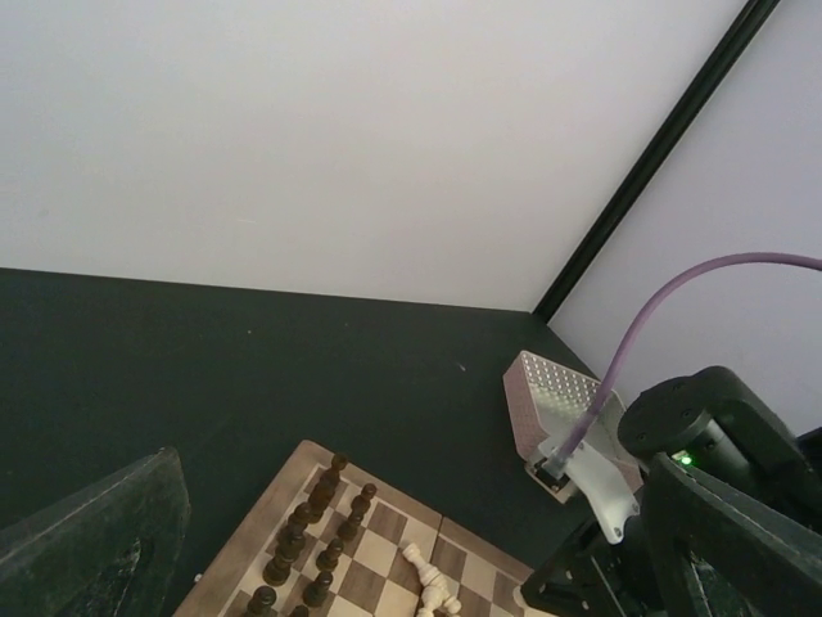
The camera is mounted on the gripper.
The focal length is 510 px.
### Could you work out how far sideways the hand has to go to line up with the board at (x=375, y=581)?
31 millimetres to the left, roughly.

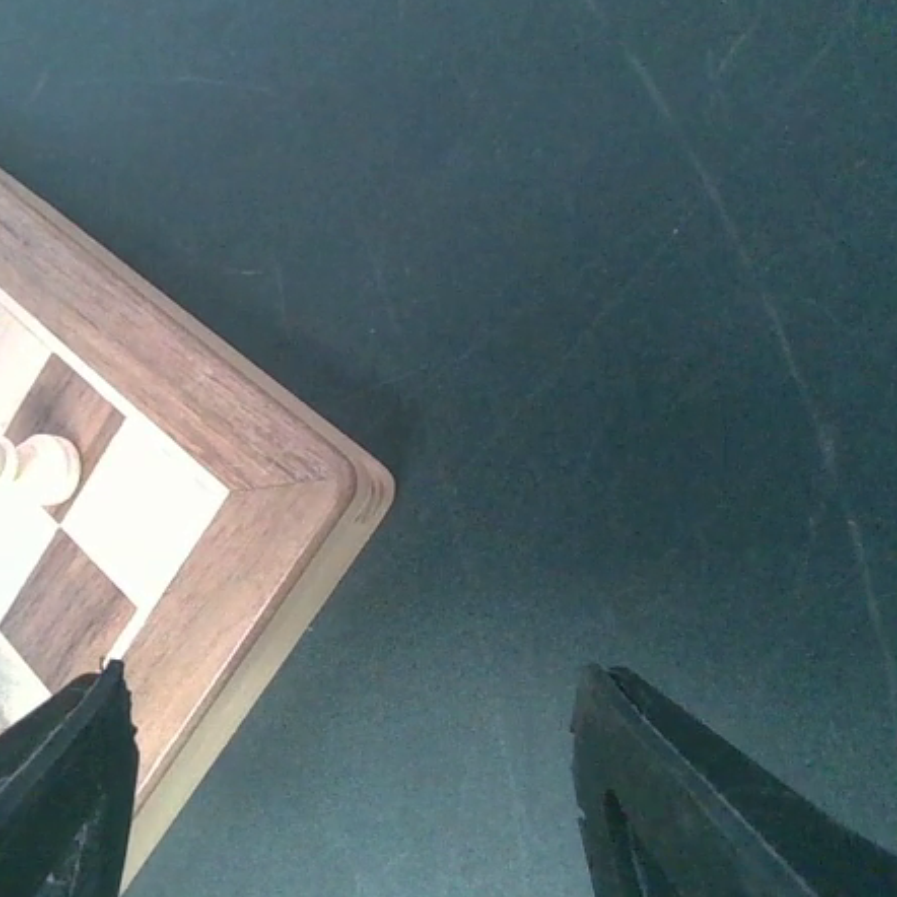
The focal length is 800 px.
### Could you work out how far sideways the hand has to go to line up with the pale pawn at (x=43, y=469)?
68 millimetres to the left, roughly.

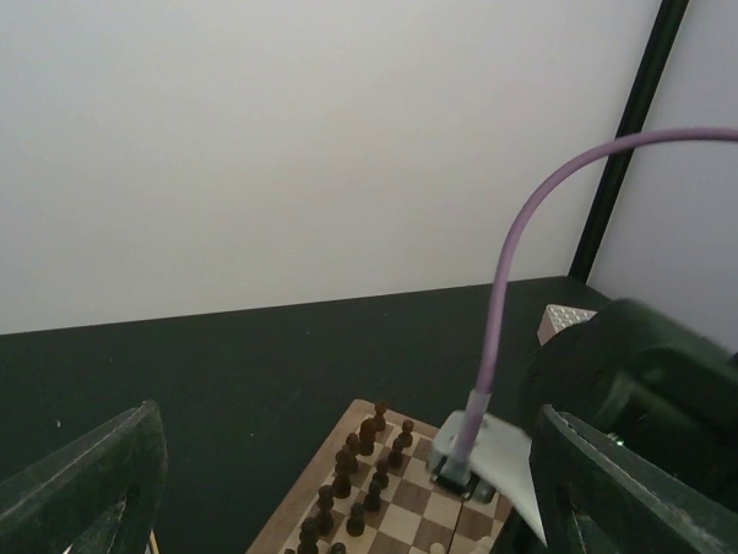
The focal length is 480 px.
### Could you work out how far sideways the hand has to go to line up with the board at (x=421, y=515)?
61 millimetres to the right, roughly.

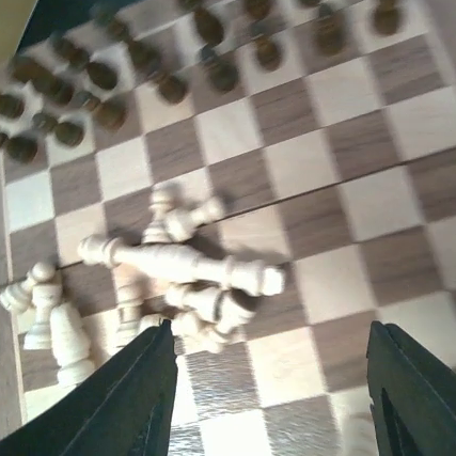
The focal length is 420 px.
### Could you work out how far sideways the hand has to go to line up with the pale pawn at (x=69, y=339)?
95 millimetres to the left, roughly.

